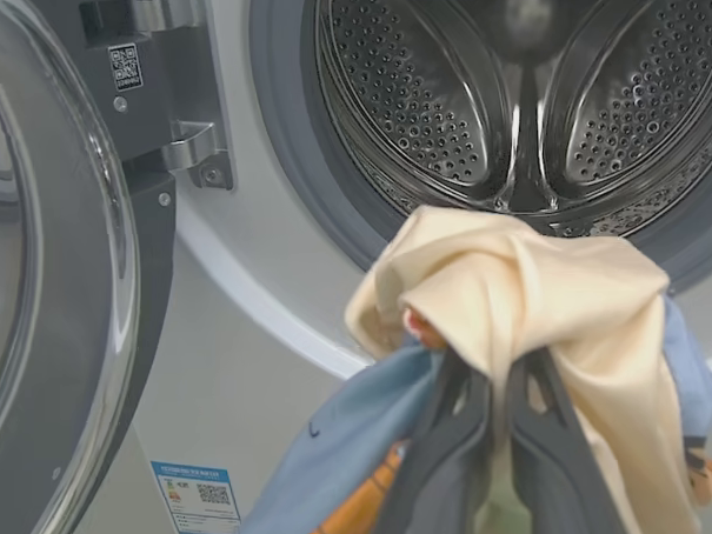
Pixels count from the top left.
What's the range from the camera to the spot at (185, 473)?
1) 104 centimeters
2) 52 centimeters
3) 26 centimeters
2
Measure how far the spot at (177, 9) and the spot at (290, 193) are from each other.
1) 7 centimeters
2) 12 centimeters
2
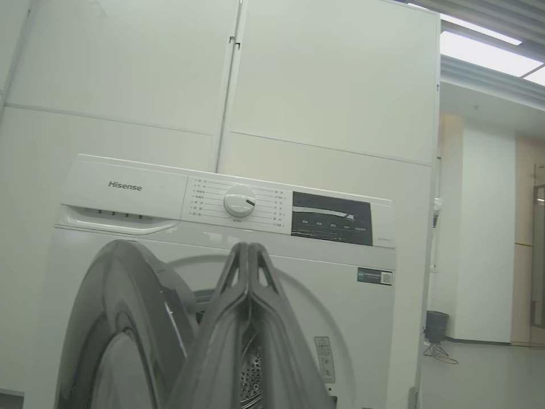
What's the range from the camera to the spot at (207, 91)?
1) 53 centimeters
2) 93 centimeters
2
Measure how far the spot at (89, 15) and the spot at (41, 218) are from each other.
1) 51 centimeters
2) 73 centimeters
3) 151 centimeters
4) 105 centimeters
2
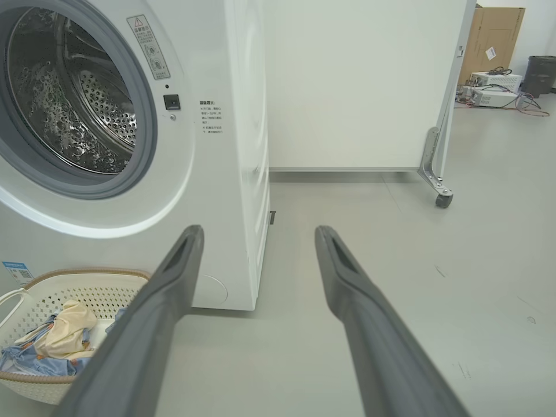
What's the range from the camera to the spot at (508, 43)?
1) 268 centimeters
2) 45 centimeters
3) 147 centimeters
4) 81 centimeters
1
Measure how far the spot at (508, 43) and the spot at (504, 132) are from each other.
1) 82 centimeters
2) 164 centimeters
2
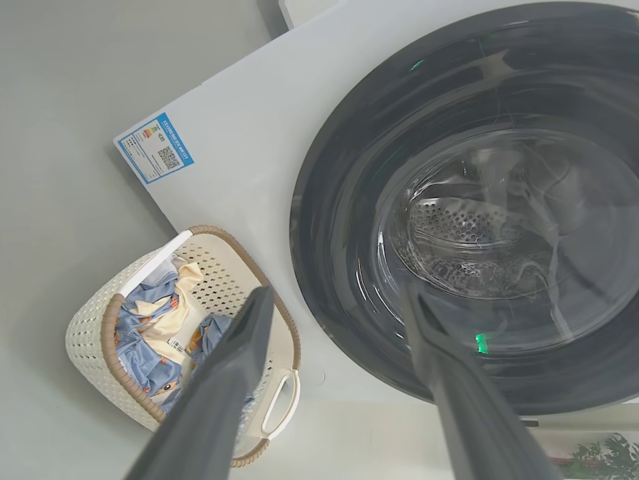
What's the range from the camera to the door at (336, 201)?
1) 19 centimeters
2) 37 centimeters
2
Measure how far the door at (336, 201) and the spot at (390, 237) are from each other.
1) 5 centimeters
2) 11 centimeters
2
